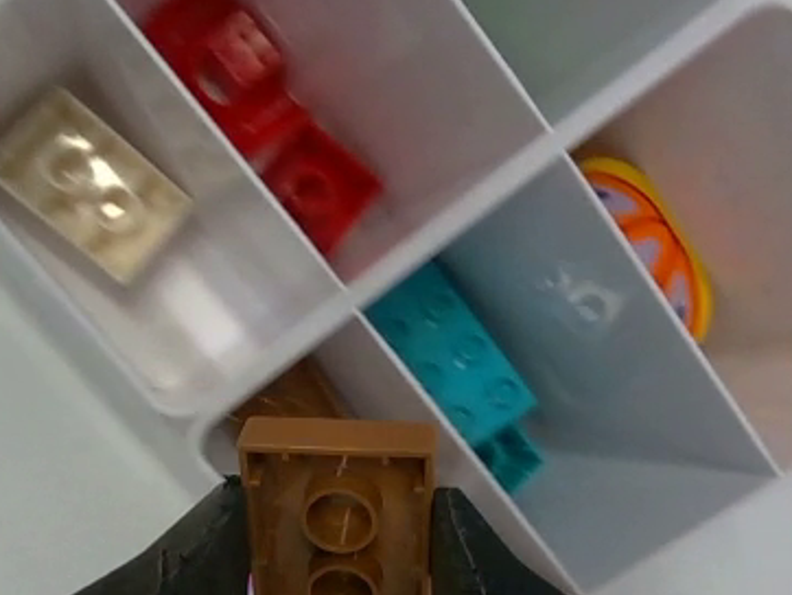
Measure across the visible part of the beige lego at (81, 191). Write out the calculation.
Real span: about 3.2 cm
Opposite edges: (51, 228), (124, 140)
Apparent span = sqrt((124 - 51)^2 + (228 - 140)^2) = 114 px
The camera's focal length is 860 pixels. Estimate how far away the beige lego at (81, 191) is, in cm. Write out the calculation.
Depth = focal length * real span / apparent span = 860 * 3.2 / 114 = 24.1 cm
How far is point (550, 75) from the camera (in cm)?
24.1
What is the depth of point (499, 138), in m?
0.196
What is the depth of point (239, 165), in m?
0.190
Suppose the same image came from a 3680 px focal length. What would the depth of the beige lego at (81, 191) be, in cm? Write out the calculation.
Depth = focal length * real span / apparent span = 3680 * 3.2 / 114 = 103.3 cm
